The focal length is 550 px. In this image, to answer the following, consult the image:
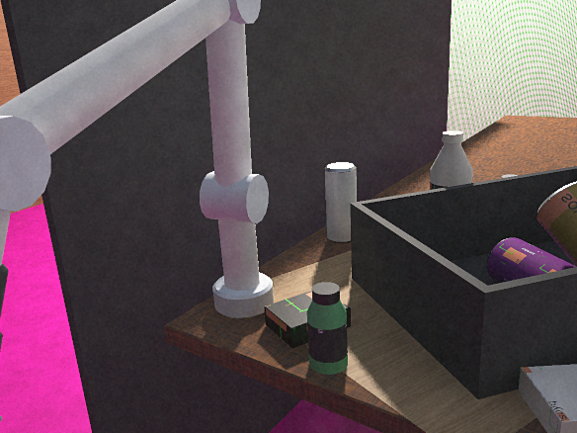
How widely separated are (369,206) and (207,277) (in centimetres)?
44.2

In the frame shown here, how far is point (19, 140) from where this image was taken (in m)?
0.36

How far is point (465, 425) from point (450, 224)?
1.229ft

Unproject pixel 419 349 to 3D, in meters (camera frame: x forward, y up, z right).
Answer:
(0.658, -0.155, 0.152)

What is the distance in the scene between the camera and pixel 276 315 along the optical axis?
2.264 ft

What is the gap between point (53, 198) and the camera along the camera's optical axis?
79.7 centimetres

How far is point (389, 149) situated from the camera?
1736 millimetres

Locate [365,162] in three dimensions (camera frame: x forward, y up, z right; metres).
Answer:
(1.611, 0.156, 0.220)

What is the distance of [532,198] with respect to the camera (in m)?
0.89

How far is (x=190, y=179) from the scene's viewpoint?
1029 millimetres

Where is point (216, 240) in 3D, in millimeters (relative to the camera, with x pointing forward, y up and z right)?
(1119, -50, -146)

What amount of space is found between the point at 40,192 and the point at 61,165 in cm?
45.2

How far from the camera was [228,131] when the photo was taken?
0.68 metres

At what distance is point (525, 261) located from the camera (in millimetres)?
726

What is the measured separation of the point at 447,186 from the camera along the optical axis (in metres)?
0.87
